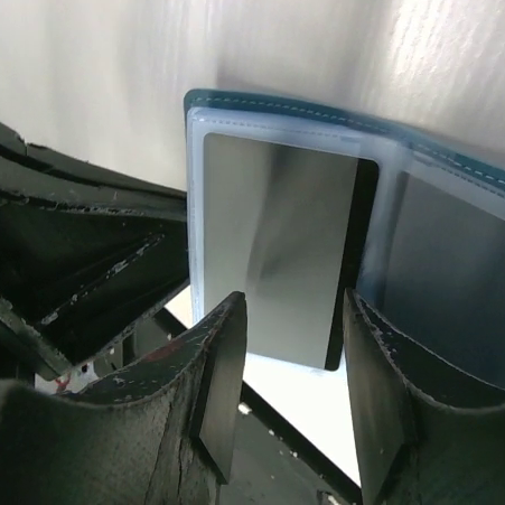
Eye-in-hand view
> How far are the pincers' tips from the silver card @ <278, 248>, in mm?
My estimate: 18 millimeters.
